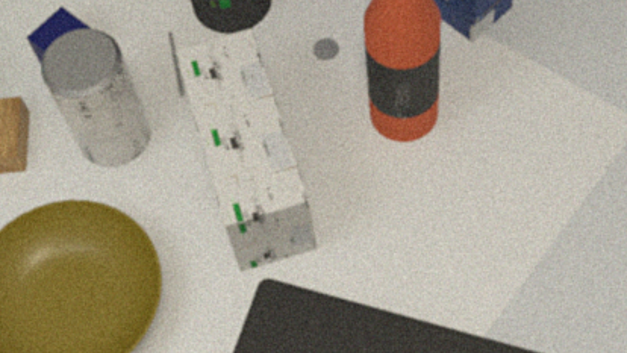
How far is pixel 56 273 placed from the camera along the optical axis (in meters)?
0.954

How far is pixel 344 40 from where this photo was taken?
3.432ft

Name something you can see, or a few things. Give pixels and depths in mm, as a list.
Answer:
- can [96, 96]: 902 mm
- bowl [62, 293]: 945 mm
- box [247, 150]: 896 mm

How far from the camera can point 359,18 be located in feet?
3.463

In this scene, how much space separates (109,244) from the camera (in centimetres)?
95.5

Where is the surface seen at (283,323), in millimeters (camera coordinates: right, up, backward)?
(-24, -116, -909)

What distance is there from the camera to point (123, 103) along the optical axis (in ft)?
3.064

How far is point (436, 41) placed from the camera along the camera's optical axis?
88.4 centimetres

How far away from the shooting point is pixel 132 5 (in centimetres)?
108.4

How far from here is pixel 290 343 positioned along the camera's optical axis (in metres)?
0.901
